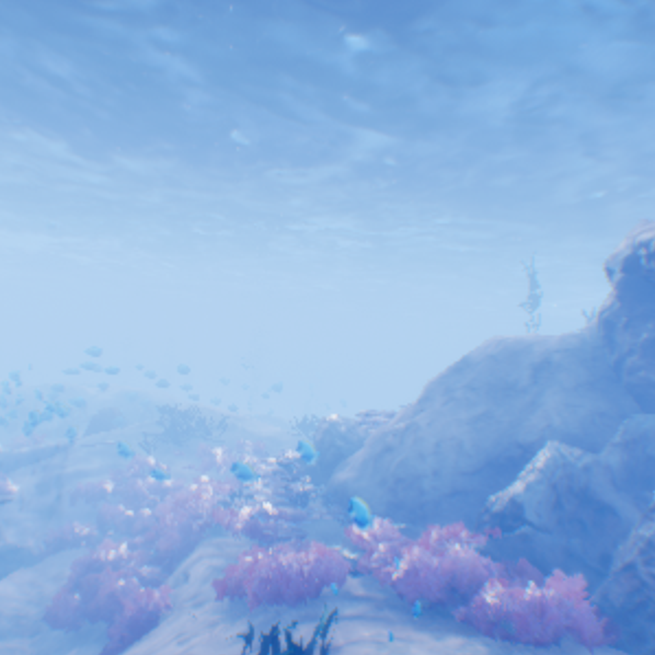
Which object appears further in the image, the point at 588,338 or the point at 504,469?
the point at 588,338

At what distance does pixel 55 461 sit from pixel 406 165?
16577mm

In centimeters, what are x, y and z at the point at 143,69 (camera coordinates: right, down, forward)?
(-503, -689, 1858)

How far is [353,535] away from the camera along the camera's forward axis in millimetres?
12487

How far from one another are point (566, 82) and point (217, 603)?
14.7 metres

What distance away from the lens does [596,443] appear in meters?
13.6

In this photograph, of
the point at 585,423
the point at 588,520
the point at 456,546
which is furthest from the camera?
the point at 585,423

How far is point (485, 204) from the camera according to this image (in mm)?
31086

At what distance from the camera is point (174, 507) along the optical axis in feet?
55.3

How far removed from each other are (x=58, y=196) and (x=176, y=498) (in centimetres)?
2251

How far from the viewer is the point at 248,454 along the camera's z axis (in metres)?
25.2

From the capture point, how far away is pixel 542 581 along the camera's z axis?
32.1 ft

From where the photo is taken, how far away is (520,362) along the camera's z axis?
15.4 meters

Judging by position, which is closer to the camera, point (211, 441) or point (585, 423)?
point (585, 423)

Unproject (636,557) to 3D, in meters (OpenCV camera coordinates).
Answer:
(4.28, 3.28, 10.39)

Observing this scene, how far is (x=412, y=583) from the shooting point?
32.8 ft

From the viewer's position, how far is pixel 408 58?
17258 mm

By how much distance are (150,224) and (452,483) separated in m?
31.3

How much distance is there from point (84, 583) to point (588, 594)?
10304 mm

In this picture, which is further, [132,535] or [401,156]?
[401,156]

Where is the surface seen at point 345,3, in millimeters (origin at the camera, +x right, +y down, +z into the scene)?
(253, -6637, 14834)

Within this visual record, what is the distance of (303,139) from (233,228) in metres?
17.7

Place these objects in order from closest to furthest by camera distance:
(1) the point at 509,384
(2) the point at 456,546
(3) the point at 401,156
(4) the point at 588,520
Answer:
(2) the point at 456,546 → (4) the point at 588,520 → (1) the point at 509,384 → (3) the point at 401,156
